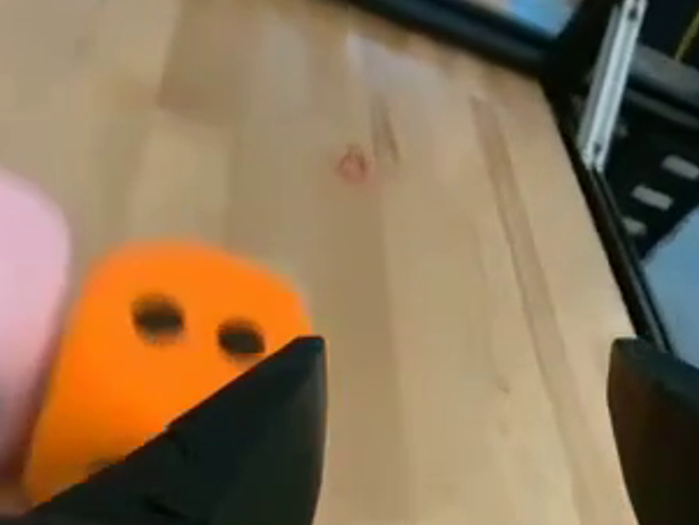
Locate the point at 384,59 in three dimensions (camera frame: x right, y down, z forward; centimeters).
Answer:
(2.9, -16.4, 60.0)

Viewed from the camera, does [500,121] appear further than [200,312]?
Yes

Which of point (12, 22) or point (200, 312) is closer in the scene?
point (200, 312)

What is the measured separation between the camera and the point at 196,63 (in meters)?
0.494

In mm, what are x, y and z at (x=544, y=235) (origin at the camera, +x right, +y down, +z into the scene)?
(140, -19, 532)

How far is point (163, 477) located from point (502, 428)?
0.352 metres

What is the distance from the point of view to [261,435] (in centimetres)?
7.5

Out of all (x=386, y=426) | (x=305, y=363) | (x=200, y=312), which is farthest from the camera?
(x=386, y=426)

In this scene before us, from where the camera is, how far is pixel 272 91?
509 millimetres

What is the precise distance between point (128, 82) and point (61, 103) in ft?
0.156

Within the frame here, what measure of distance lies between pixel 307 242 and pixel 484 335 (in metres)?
0.117

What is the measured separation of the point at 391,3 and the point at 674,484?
576mm

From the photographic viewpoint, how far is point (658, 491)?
0.288 feet

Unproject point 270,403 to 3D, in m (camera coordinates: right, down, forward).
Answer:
(-0.008, 0.015, 0.083)

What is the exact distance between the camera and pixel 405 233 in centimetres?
47.1

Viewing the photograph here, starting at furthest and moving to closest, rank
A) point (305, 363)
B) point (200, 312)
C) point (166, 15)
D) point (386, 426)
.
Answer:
point (166, 15) → point (386, 426) → point (200, 312) → point (305, 363)

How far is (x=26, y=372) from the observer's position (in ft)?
0.774

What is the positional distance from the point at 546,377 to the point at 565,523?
93 millimetres

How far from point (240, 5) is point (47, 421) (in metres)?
0.406

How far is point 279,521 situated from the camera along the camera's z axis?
3.15 inches

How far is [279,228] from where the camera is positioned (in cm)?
43.0

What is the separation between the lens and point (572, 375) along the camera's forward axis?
0.449m
